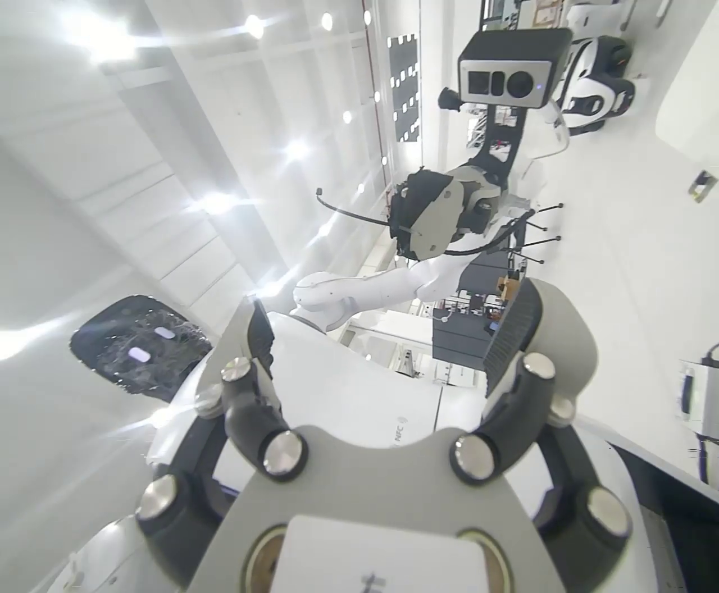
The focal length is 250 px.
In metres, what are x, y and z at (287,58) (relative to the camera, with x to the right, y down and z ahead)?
(-1.707, -3.989, 4.564)

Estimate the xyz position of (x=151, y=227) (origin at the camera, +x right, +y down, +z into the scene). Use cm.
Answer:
(-325.2, -71.4, 354.7)

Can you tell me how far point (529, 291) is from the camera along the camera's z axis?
3.56 inches

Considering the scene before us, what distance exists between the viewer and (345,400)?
0.35 meters

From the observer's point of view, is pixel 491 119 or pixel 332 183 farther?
pixel 332 183

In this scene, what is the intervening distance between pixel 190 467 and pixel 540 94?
0.837 ft

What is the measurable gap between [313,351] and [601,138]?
3.07 metres

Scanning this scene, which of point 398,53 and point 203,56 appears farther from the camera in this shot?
point 398,53

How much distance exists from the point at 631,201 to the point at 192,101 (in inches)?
207.91

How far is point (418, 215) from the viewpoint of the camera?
16.5 centimetres

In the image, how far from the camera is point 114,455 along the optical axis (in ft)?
10.78

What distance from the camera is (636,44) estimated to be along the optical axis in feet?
5.99

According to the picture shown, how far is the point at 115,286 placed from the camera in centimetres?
333.6

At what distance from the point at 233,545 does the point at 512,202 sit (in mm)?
315

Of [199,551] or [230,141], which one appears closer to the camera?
[199,551]

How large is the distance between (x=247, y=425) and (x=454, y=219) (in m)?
0.17

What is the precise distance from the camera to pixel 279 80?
14.865ft

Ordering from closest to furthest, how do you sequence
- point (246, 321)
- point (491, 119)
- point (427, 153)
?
1. point (246, 321)
2. point (491, 119)
3. point (427, 153)

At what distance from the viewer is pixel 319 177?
586.2 cm

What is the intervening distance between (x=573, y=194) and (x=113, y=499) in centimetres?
693.9

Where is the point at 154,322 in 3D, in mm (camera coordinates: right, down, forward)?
(-458, 90, 506)

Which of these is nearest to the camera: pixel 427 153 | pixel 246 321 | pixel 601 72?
pixel 246 321

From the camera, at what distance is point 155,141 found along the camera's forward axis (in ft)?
11.24
